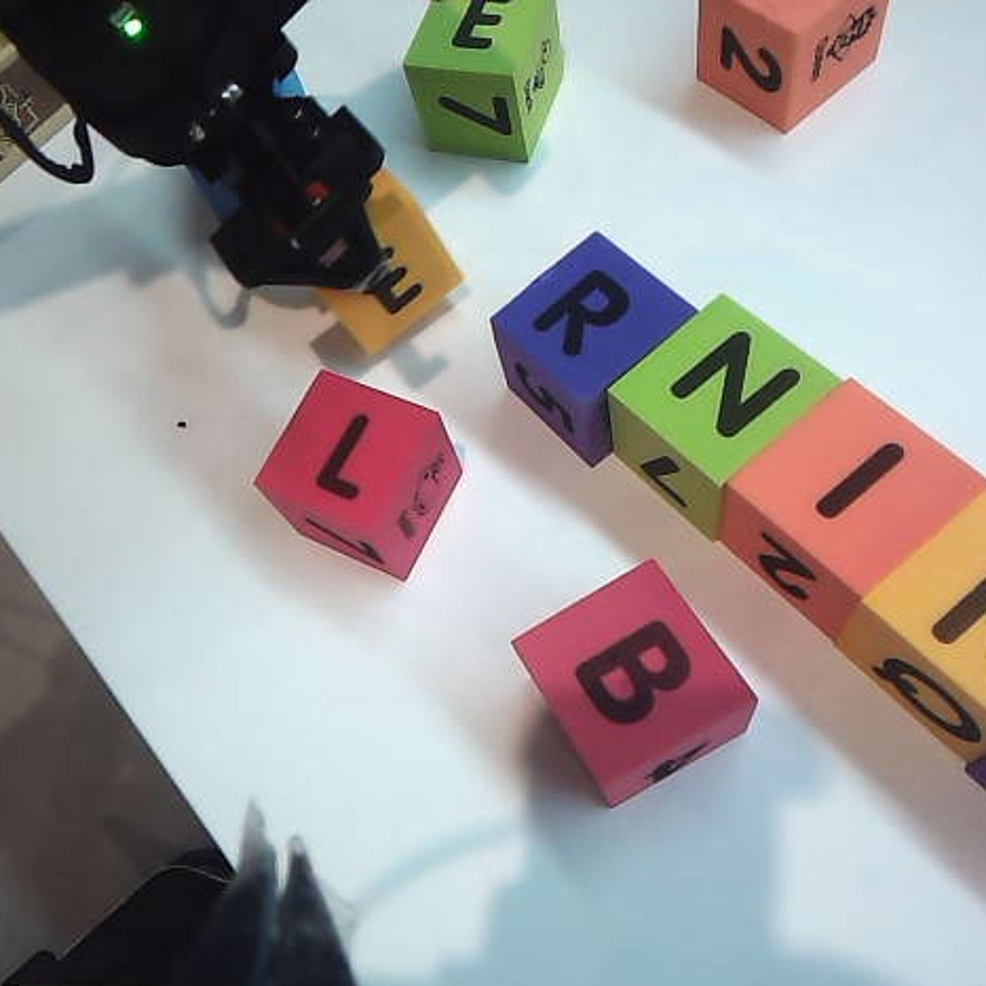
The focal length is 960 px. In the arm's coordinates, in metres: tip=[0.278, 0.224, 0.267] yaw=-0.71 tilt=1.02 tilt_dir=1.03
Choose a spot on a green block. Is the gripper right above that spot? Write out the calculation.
Green block: pixel (725, 385)
Spot straight below the gripper: (537, 946)
Error right in the image ≈ 0.073 m
Error up in the image ≈ 0.163 m
Image right, in the arm's axes = (cos(yaw), sin(yaw)) = (cos(-0.71), sin(-0.71)) = (0.758, -0.652)
Image up, in the arm's axes = (-sin(yaw), cos(yaw)) = (0.652, 0.758)
Move = error right · image right + error up · image up = 0.073 · (0.758, -0.652) + 0.163 · (0.652, 0.758) = (0.162, 0.076) m
Goal = tip + move = (0.278, 0.224) + (0.162, 0.076) = (0.440, 0.300) m
Length of the move = √(0.162² + 0.076²) = 0.179 m
Lined up (within 0.02 m)? 0.179 ≥ 0.02, so no
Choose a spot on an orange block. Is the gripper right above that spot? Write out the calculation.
Orange block: pixel (851, 490)
Spot straight below the gripper: (537, 946)
Error right in the image ≈ 0.104 m
Error up in the image ≈ 0.123 m
Image right, in the arm's axes = (cos(yaw), sin(yaw)) = (cos(-0.71), sin(-0.71)) = (0.758, -0.652)
Image up, in the arm's axes = (-sin(yaw), cos(yaw)) = (0.652, 0.758)
Move = error right · image right + error up · image up = 0.104 · (0.758, -0.652) + 0.123 · (0.652, 0.758) = (0.159, 0.025) m
Goal = tip + move = (0.278, 0.224) + (0.159, 0.025) = (0.437, 0.249) m
Length of the move = √(0.159² + 0.025²) = 0.161 m
Lined up (within 0.02 m)? 0.161 ≥ 0.02, so no
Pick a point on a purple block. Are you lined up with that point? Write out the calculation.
Purple block: pixel (594, 315)
Spot straight below the gripper: (537, 946)
Error right in the image ≈ 0.035 m
Error up in the image ≈ 0.197 m
Image right, in the arm's axes = (cos(yaw), sin(yaw)) = (cos(-0.71), sin(-0.71)) = (0.758, -0.652)
Image up, in the arm's axes = (-sin(yaw), cos(yaw)) = (0.652, 0.758)
Move = error right · image right + error up · image up = 0.035 · (0.758, -0.652) + 0.197 · (0.652, 0.758) = (0.155, 0.127) m
Goal = tip + move = (0.278, 0.224) + (0.155, 0.127) = (0.433, 0.351) m
Length of the move = √(0.155² + 0.127²) = 0.200 m
Lined up (within 0.02 m)? 0.200 ≥ 0.02, so no
